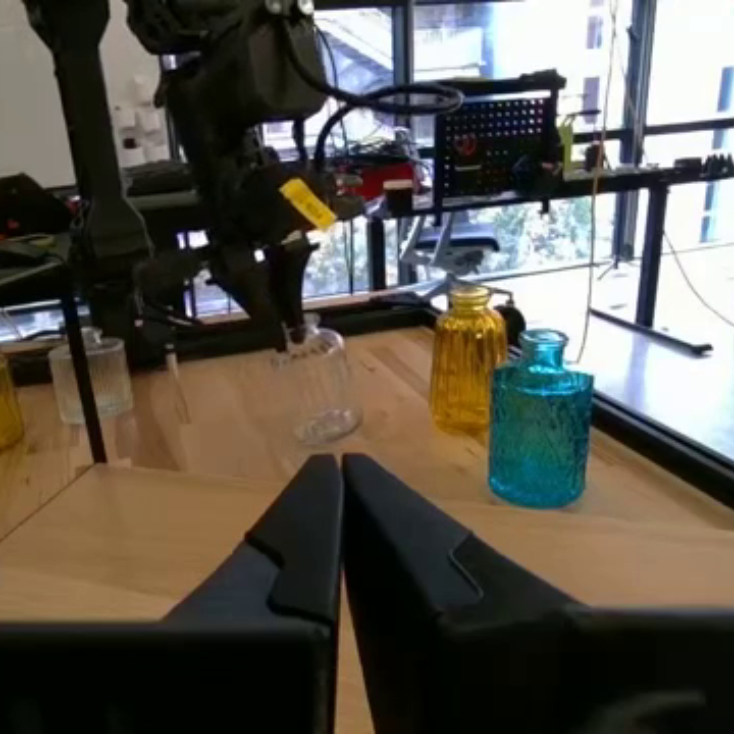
Fingertips to the small vase located at (x=539, y=390), what's the distance?
I'd put it at 34.5 centimeters.
how far in front of the tool tip is the amber vase located at (x=472, y=325), along the approach
41.5 centimeters or so.
do i go right to grab the amber vase located at (x=472, y=325)? Reply YES or NO.
YES.
